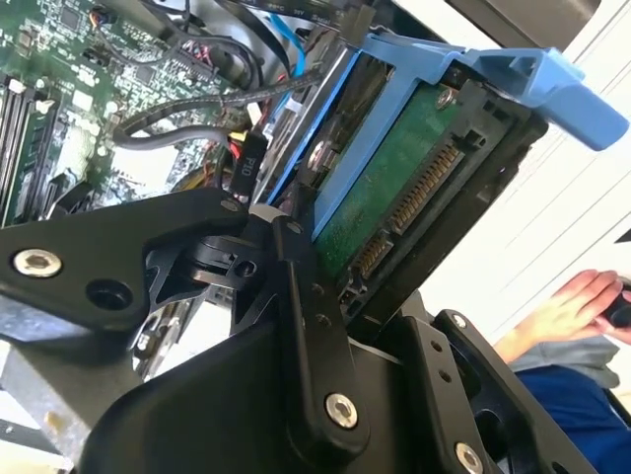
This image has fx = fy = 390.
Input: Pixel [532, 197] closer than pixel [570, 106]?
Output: Nope.
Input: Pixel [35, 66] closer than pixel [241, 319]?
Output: Nope.
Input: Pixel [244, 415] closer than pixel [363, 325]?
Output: Yep.
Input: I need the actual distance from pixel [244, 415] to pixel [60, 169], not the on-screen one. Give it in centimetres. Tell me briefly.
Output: About 36 centimeters apart.
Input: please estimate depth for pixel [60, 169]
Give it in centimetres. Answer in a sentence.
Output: Pixel [60, 169] sits about 34 centimeters away.
